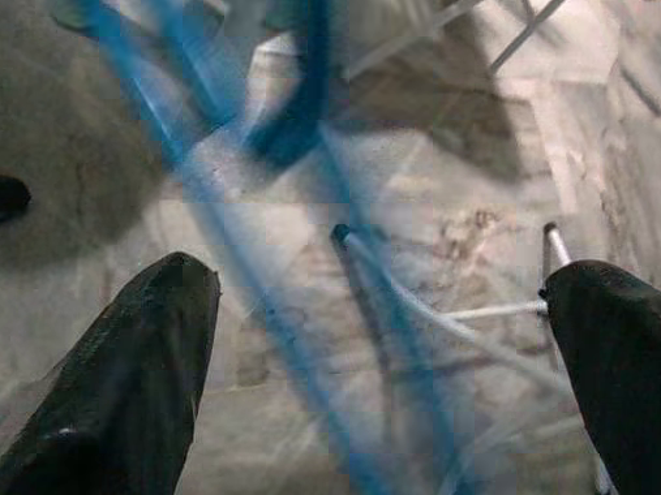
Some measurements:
the spot at pixel (273,209) camera depth - 0.96 m
further back: the spot at pixel (601,237) or the spot at pixel (85,168) - The spot at pixel (601,237)
the spot at pixel (342,258) depth estimate - 0.99 m
